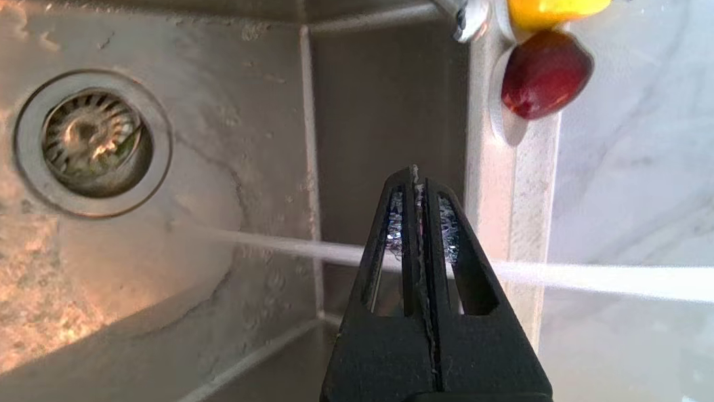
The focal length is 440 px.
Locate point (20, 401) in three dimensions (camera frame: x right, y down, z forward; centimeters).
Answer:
(-23.9, 14.3, 32.0)

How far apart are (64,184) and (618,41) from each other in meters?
0.51

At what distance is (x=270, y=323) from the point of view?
51.6cm

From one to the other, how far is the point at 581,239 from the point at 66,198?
503mm

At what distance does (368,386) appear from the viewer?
0.07 m

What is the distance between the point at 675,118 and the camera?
1.372 feet

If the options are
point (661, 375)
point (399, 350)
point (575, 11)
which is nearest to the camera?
point (399, 350)

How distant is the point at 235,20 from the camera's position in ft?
1.36

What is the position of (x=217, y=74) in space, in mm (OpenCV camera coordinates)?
(-129, -117, 414)

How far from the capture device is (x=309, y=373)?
0.50 metres

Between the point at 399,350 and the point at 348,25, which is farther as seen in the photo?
the point at 348,25

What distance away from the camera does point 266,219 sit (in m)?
0.49

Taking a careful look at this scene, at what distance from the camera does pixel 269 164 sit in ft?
1.57

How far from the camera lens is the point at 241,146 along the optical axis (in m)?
0.45

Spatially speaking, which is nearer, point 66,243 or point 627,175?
point 66,243

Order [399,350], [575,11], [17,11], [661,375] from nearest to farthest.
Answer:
[399,350] → [17,11] → [575,11] → [661,375]

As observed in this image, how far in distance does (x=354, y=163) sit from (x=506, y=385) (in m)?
0.44

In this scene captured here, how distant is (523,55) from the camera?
1.305 ft

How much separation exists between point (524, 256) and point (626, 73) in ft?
0.77

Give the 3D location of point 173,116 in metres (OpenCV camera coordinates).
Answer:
(-0.158, -0.073, 0.387)

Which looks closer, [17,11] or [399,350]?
[399,350]

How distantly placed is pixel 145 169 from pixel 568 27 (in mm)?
435

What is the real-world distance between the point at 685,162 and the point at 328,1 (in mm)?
379
